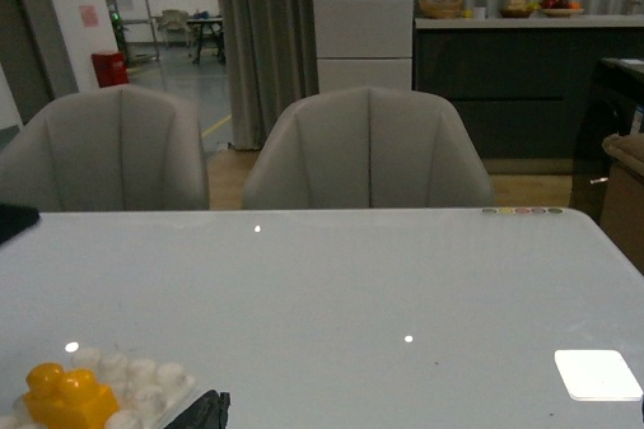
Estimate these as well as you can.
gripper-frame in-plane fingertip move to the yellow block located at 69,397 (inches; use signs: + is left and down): +9.9, +8.4
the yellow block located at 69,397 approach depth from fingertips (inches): 8.9
